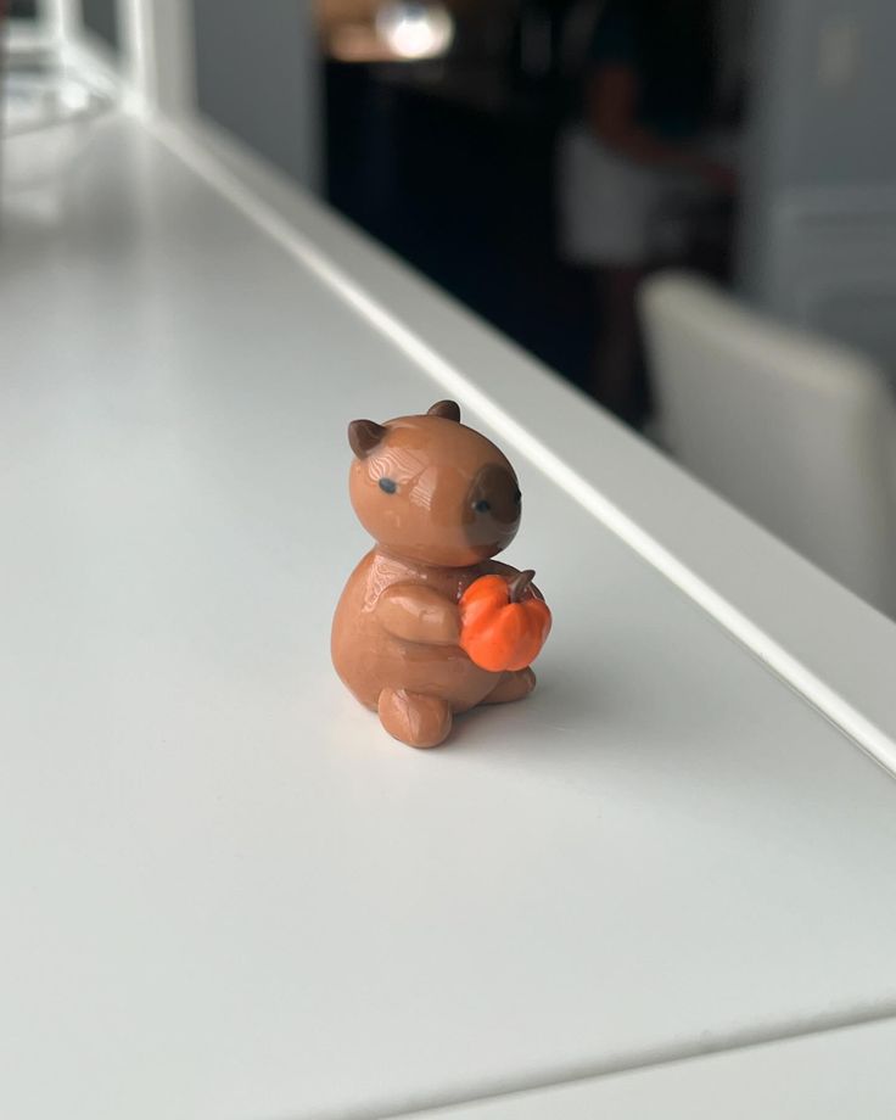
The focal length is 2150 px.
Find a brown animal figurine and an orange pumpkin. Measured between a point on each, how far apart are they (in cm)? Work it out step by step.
Brown animal figurine: pixel (430, 576), depth ≈ 25.3 cm
Orange pumpkin: pixel (503, 622), depth ≈ 24.4 cm
Difference across the image ≈ 1.0 cm
Depth difference = 25.3 − 24.4 = 0.9 cm
Distance = √(difference across the image² + depth difference²) = √(1.0² + 0.9²) = 1.3 cm
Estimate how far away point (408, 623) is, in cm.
25.0
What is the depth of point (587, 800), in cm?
24.5
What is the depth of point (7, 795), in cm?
24.3
